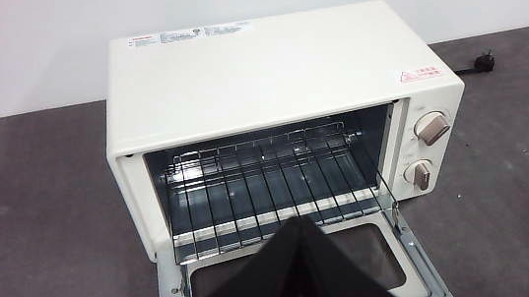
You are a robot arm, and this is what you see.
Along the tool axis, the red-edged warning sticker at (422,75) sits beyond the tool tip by 35.9 cm.
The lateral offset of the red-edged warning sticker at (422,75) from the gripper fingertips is 12.8 cm right.
